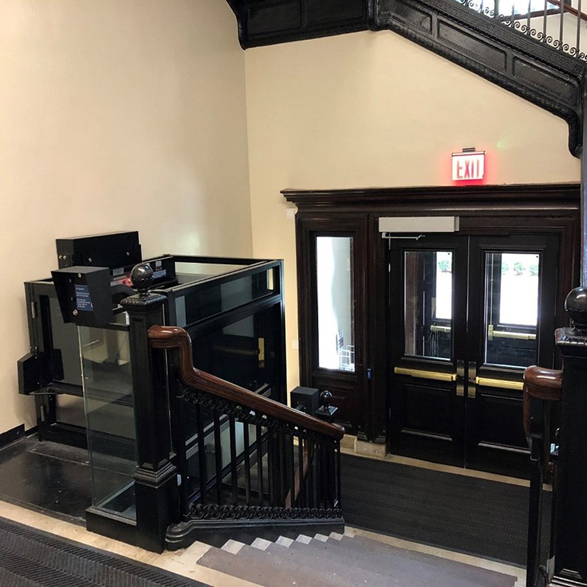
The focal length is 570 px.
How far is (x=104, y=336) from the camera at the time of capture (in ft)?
8.03

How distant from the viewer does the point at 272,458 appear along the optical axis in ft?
10.8

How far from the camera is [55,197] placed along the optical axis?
12.0 feet

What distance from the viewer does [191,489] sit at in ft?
9.82

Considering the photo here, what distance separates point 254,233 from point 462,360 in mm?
2457

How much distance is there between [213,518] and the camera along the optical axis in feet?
8.26

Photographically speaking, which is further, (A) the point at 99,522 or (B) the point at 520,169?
(B) the point at 520,169

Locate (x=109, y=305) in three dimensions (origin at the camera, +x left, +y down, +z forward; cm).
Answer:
(76, 5, 234)

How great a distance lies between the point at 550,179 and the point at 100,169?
139 inches

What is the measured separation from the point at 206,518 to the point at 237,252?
351 cm

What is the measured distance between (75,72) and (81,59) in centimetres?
11

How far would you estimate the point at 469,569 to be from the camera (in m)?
3.02

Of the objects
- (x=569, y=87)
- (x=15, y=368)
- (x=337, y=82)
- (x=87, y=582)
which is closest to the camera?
(x=87, y=582)

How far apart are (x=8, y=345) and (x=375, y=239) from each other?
330 cm

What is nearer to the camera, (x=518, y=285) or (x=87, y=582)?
(x=87, y=582)

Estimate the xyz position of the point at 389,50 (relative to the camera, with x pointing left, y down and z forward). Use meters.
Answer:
(-0.85, -2.17, 5.05)

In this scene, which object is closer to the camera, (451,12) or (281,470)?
(281,470)

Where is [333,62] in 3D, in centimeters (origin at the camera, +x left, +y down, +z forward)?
(-38, -216, 530)

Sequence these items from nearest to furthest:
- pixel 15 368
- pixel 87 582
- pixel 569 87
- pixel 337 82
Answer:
1. pixel 87 582
2. pixel 15 368
3. pixel 569 87
4. pixel 337 82

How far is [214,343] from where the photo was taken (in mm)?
3299

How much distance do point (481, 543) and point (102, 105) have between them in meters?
4.26

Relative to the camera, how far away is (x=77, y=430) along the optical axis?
3.29 metres

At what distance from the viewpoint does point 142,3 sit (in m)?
4.26
